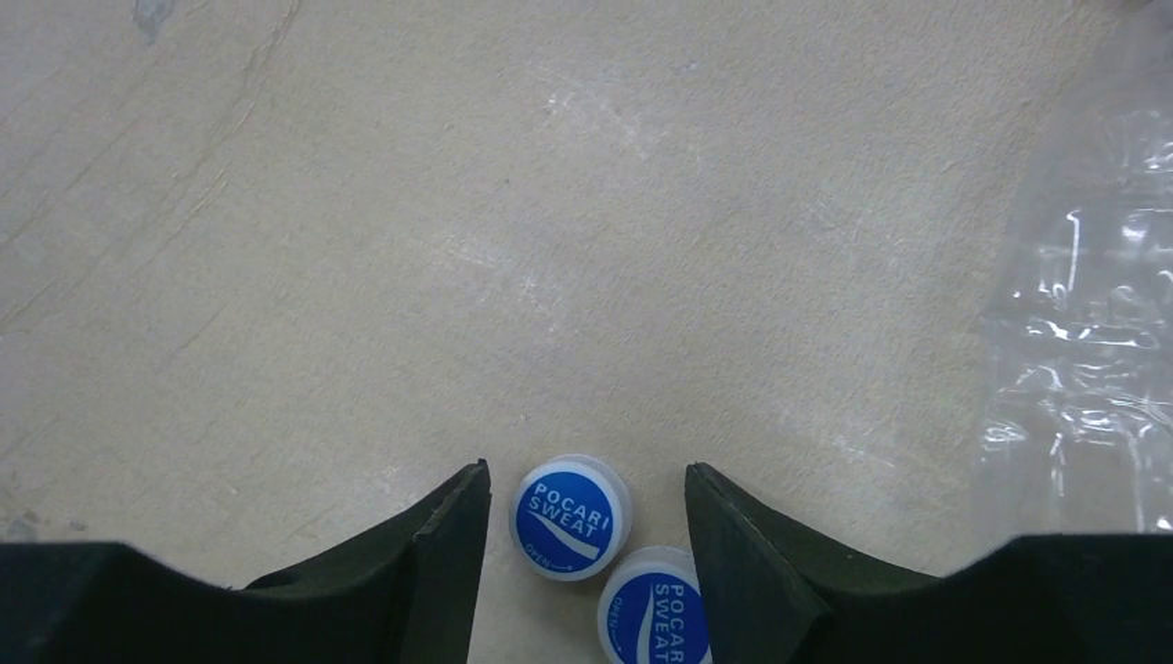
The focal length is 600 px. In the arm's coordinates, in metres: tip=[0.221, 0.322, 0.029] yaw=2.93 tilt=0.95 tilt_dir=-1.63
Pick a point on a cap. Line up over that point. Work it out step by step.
Cap: pixel (571, 504)
Where the gripper would land: (589, 486)
Error right in the image ≈ -0.004 m
Error up in the image ≈ -0.005 m
Image right, in the arm's axes = (cos(yaw), sin(yaw)) = (cos(2.93), sin(2.93)) = (-0.978, 0.210)
Image up, in the arm's axes = (-sin(yaw), cos(yaw)) = (-0.210, -0.978)
Move = error right × image right + error up × image up = -0.004 × (-0.978, 0.210) + (-0.005) × (-0.210, -0.978) = (0.005, 0.004) m
Target = tip + move = (0.221, 0.322) + (0.005, 0.004) = (0.226, 0.326) m
Length of the move = √(0.005² + 0.004²) = 0.006 m
Lined up already (within 0.02 m)? 0.006 < 0.02, so yes
